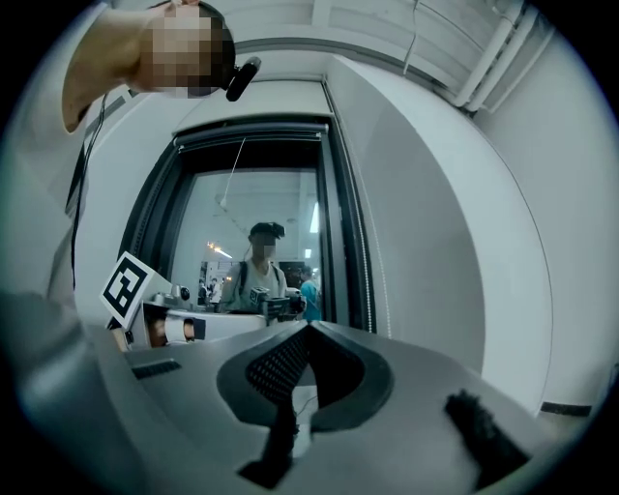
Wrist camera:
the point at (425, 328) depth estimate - 15 cm
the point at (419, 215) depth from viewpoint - 17 cm
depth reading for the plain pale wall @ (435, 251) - 15 cm
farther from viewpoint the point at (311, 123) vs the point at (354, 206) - The point at (311, 123)
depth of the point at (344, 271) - 35 cm
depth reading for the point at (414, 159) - 17 cm
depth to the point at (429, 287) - 15 cm
